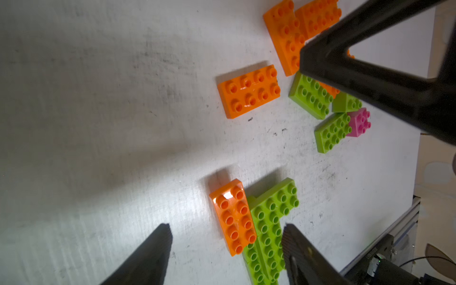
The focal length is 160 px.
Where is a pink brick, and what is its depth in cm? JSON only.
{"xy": [360, 125], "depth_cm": 23.1}
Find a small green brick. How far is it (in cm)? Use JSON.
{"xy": [345, 103], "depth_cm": 20.9}
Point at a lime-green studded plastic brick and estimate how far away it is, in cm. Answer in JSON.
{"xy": [311, 96], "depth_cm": 18.3}
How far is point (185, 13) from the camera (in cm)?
12.6
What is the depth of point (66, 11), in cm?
9.7
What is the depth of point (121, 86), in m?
0.114
